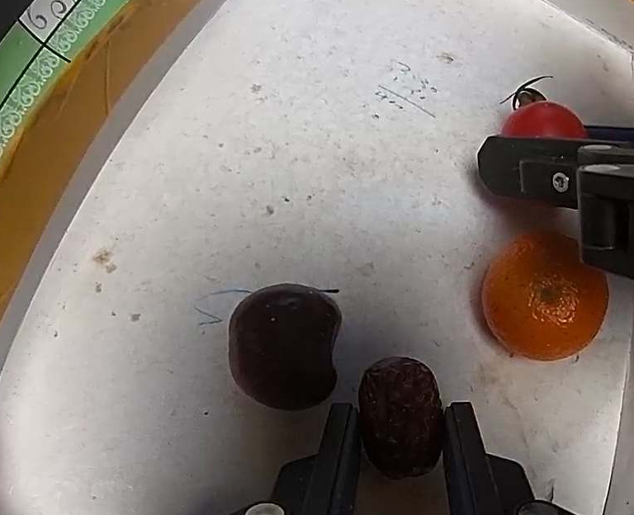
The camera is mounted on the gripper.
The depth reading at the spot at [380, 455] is 10.8 cm.
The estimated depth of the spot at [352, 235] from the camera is 14.8 cm.
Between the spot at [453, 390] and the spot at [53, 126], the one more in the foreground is the spot at [53, 126].
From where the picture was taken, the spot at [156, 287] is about 13.3 cm away.
